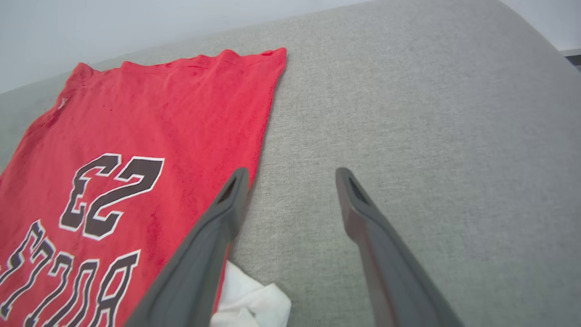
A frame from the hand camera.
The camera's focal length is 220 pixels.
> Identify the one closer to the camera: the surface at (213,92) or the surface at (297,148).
the surface at (297,148)
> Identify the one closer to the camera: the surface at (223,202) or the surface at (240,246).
the surface at (223,202)
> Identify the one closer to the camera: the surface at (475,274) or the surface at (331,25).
the surface at (475,274)
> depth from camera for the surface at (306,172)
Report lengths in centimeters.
18.6 cm
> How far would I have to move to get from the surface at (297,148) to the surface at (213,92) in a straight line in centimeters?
12.6 cm
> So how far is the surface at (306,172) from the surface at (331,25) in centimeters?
21.8 cm
